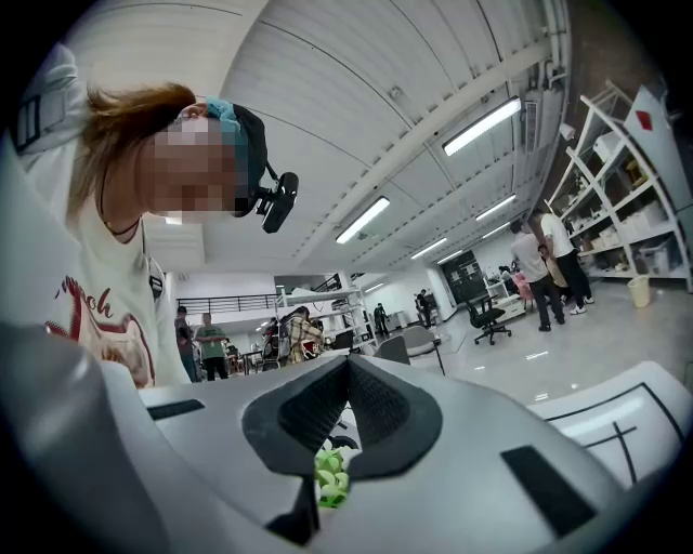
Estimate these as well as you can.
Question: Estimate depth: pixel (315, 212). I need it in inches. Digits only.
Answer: 104.8

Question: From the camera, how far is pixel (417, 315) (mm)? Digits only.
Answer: 4504

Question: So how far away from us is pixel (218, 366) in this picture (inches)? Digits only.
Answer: 107.8

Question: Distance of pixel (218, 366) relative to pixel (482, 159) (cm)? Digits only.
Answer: 681.1

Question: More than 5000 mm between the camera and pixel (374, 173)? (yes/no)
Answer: No.

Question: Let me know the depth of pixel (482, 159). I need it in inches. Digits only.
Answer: 85.0

